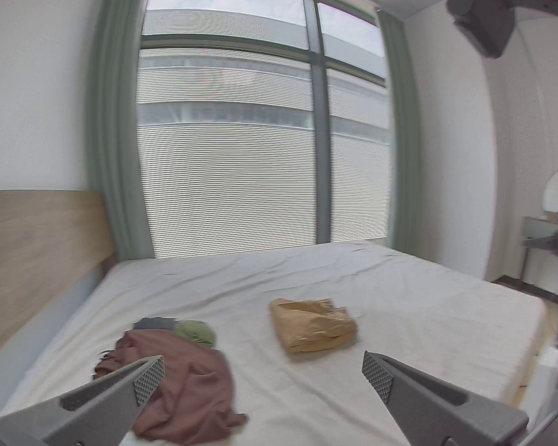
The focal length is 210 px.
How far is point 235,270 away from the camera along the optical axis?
109.6 centimetres

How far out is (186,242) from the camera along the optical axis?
142.9cm

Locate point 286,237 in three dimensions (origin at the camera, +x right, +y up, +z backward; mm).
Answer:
(65, -115, -1758)

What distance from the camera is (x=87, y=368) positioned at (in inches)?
12.51

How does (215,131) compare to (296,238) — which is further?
(296,238)

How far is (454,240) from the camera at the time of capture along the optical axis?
1697 millimetres

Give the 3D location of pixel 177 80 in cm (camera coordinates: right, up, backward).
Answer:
(-70.4, 106.4, -131.4)

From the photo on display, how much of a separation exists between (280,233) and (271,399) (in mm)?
1413

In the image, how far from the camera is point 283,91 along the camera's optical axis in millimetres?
1628

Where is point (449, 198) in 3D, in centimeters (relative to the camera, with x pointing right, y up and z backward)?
(160.9, 26.9, -173.9)

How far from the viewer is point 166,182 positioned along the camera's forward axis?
1356mm

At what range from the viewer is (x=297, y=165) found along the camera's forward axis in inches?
68.75

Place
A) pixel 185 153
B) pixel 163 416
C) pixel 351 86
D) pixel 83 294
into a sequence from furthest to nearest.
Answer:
pixel 351 86 → pixel 185 153 → pixel 83 294 → pixel 163 416

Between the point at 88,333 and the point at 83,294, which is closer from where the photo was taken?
the point at 88,333

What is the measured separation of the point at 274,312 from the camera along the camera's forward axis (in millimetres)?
618

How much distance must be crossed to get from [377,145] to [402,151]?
0.819 feet

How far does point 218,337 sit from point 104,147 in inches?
51.04

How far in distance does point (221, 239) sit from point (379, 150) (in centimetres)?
165.5

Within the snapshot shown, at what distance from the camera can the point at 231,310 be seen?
68.6cm

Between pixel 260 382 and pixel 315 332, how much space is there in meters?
0.190

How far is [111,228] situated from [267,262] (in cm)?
101.5

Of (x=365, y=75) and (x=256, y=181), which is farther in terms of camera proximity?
(x=365, y=75)

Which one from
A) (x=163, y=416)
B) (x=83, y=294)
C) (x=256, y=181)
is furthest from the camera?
(x=256, y=181)
